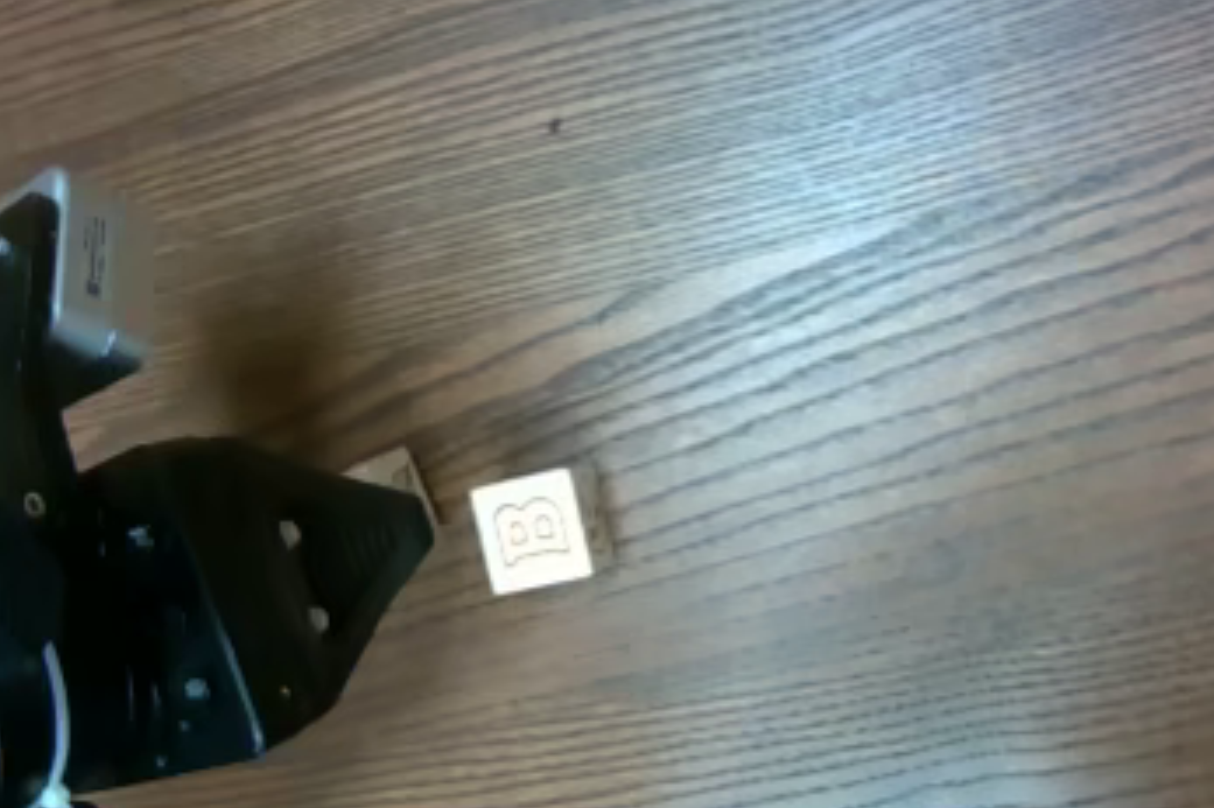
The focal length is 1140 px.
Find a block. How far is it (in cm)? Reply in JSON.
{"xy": [540, 526], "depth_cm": 31.1}
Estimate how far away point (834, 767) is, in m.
0.33
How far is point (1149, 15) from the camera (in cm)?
28.7
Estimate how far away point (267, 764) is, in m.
0.37
